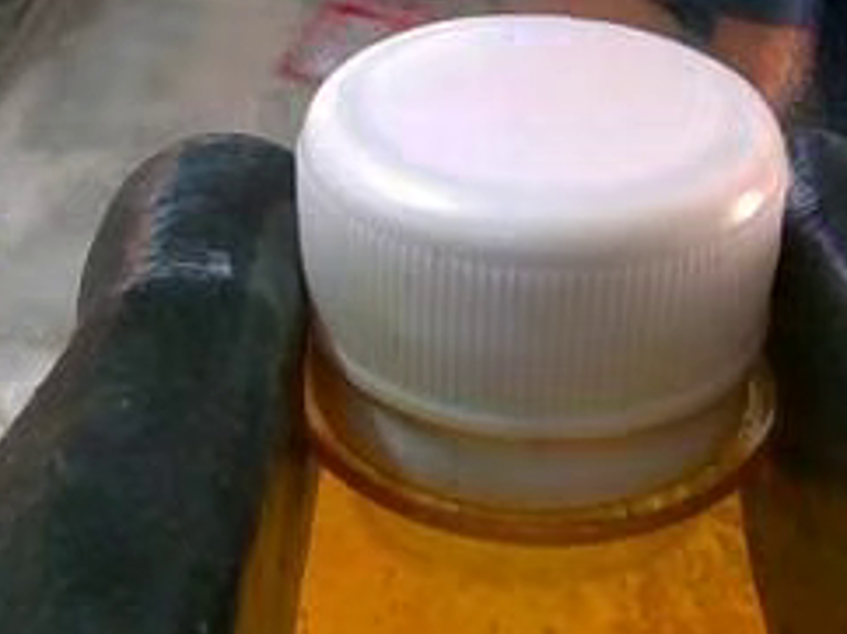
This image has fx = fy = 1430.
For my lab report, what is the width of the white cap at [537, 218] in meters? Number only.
0.026
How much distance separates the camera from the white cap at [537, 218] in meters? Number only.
0.071
